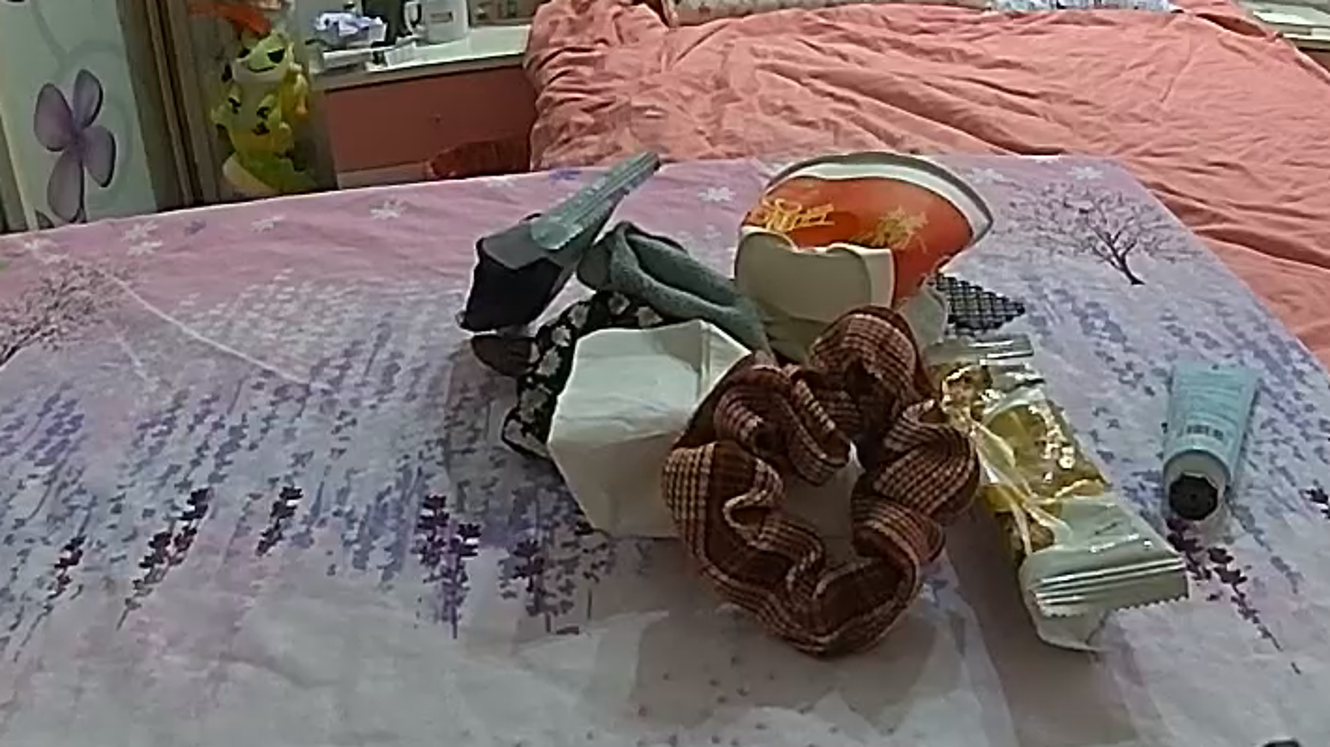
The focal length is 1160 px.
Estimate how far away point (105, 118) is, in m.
1.952
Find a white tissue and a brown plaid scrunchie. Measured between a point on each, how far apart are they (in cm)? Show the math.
White tissue: pixel (639, 384), depth ~ 36.2 cm
Brown plaid scrunchie: pixel (774, 425), depth ~ 32.4 cm
Gap across the image ~ 4.4 cm
Depth gap = 36.2 - 32.4 = 3.8 cm
Distance = sqrt(gap across the image**2 + depth gap**2) = sqrt(4.4**2 + 3.8**2) = 5.8 cm
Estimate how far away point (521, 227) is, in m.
0.436
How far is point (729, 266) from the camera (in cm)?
54.6
